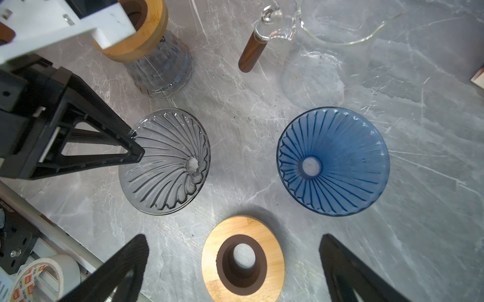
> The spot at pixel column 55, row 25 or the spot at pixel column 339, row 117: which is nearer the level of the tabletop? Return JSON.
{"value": "spot at pixel column 339, row 117"}
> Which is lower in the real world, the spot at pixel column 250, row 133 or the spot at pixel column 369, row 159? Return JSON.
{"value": "spot at pixel column 250, row 133"}
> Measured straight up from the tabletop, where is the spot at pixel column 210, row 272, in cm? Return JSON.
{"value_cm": 2.7}
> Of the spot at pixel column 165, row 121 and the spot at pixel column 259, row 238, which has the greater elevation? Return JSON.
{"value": "spot at pixel column 165, row 121"}
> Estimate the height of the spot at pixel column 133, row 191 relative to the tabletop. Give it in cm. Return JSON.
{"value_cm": 8.1}
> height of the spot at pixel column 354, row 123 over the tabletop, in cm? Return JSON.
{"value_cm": 7.5}
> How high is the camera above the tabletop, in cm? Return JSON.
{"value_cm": 24.8}
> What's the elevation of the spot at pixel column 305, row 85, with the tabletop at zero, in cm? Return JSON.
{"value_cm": 0.0}
